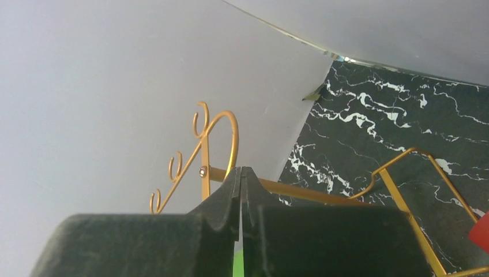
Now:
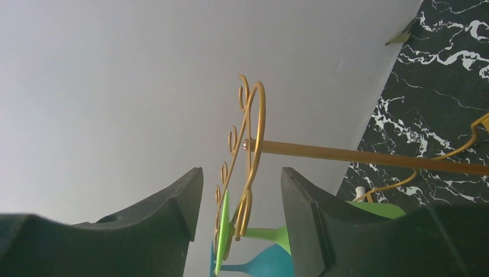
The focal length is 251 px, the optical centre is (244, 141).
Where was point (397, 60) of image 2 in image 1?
[310, 114]
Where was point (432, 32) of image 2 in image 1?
[335, 96]
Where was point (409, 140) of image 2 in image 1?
[319, 181]
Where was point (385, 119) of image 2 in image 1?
[299, 162]
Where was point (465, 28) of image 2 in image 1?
[357, 97]
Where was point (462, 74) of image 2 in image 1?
[356, 130]
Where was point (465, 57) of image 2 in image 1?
[357, 118]
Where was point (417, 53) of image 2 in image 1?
[325, 110]
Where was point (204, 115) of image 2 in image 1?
[129, 141]
